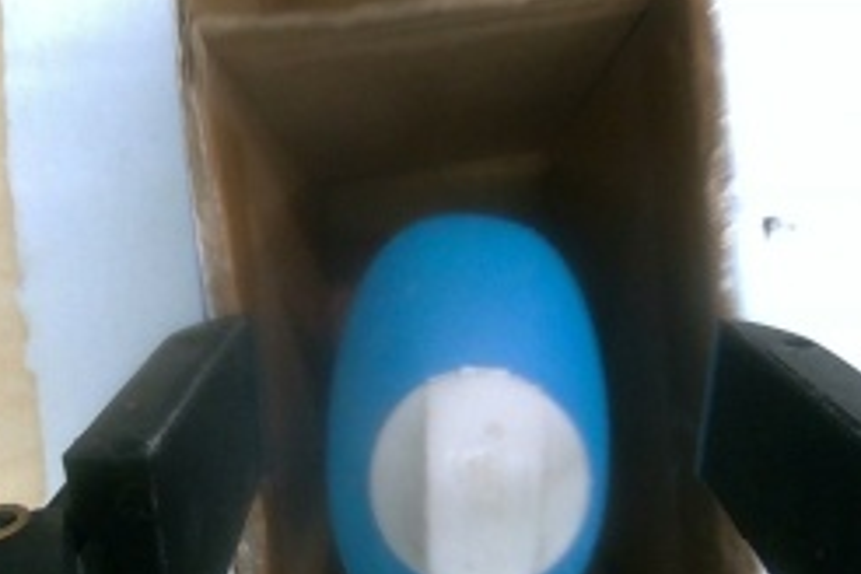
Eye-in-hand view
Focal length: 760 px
closer: the blue bottle or the raw corrugated cardboard box: blue bottle
